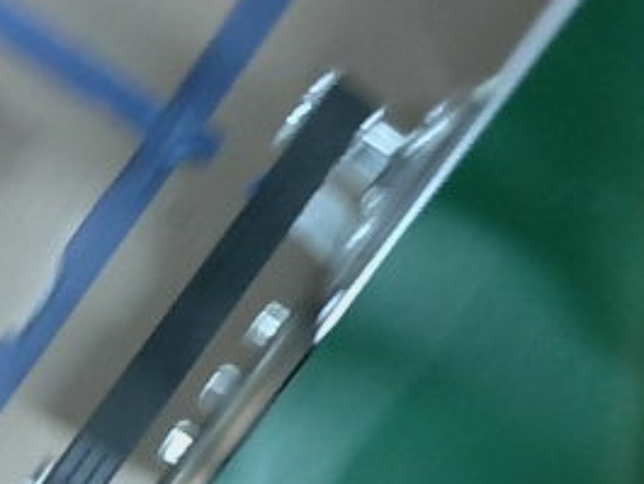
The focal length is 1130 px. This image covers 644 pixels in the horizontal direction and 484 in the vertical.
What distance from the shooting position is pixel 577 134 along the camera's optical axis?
0.654 ft

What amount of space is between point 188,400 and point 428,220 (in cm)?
5.9

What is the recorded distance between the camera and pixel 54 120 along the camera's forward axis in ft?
0.887

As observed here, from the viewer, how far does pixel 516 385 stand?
0.205m

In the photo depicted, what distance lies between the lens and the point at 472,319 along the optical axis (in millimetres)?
203

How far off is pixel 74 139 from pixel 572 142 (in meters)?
0.125

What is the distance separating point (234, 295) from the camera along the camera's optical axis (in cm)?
22.0

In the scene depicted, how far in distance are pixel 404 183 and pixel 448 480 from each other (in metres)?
0.057

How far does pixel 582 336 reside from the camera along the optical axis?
0.669 feet

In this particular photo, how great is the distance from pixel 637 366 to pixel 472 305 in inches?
1.31

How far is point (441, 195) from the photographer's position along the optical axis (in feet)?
0.657

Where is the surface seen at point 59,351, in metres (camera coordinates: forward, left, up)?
(0.278, 0.063, -0.027)

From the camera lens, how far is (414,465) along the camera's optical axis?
207mm

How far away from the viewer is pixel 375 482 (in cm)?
20.7

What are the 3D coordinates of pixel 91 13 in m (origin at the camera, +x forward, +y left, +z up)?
(0.267, 0.053, 0.053)

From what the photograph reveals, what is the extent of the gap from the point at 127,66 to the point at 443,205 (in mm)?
102

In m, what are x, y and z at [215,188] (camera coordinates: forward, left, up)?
(0.273, 0.025, 0.013)

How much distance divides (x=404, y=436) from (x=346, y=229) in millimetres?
44
